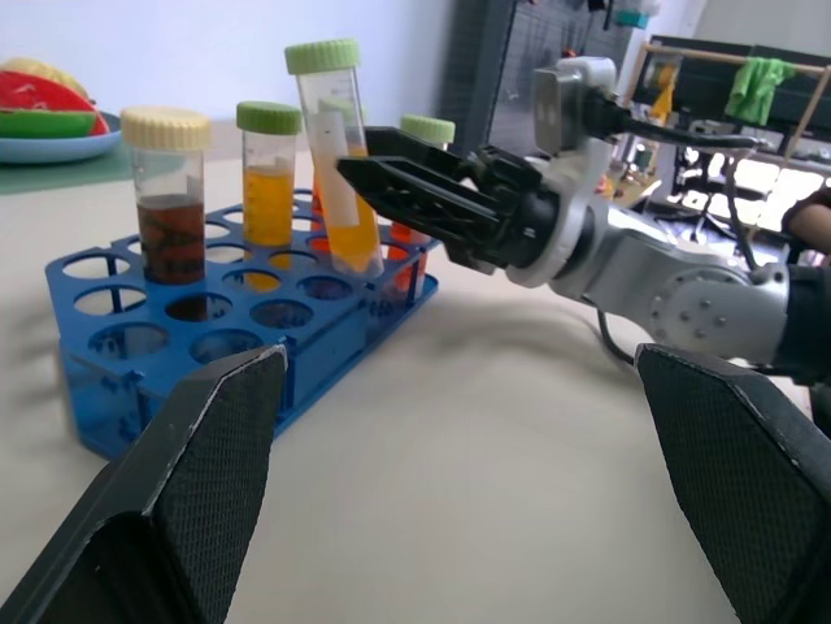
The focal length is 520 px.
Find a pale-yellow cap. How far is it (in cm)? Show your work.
Location: (148, 126)
Edge pixels: (121, 128), (209, 128)
Size in pixels = 209 - 121 = 88 px
Physical size ~ 3.5 cm
Depth = focal length * physical size / size in pixels = 520 * 3.5 / 88 = 20.7 cm
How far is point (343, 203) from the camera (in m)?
0.274
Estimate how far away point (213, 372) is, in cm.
7.9
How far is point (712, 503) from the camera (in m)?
0.077
